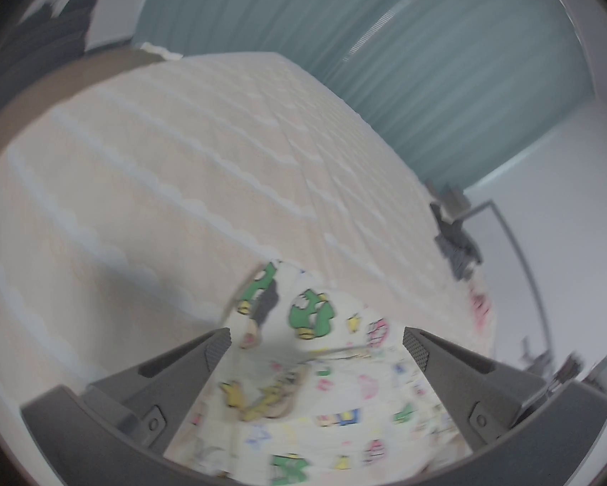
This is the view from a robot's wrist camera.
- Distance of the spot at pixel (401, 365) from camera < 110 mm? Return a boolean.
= False
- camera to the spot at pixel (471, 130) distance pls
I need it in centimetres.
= 100.9
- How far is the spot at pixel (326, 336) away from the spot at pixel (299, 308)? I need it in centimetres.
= 3.8
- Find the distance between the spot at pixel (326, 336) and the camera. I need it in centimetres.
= 16.1
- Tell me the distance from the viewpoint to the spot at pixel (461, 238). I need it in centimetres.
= 72.5
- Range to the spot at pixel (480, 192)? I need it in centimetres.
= 131.8
